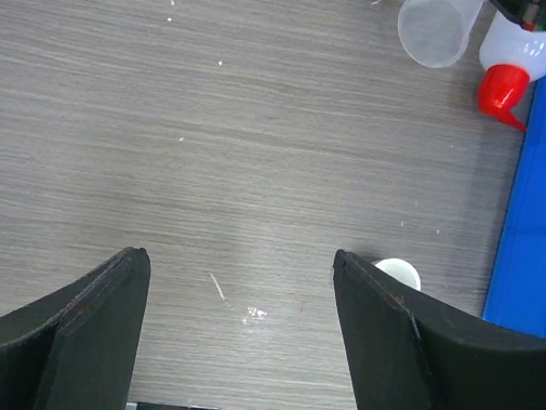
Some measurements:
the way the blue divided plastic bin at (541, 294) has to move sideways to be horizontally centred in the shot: left.
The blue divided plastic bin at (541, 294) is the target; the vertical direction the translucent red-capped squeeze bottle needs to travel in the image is down.
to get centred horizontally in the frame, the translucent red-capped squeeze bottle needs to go left.
